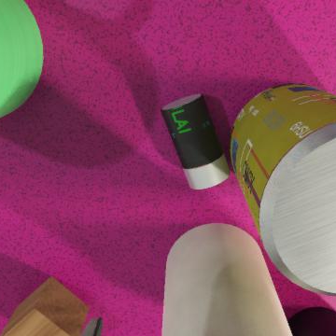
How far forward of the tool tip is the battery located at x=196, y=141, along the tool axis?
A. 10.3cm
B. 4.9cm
A
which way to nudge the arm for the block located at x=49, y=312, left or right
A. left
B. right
A
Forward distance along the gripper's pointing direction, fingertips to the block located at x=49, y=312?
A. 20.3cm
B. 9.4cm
B
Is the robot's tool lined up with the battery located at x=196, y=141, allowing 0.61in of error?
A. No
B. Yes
A
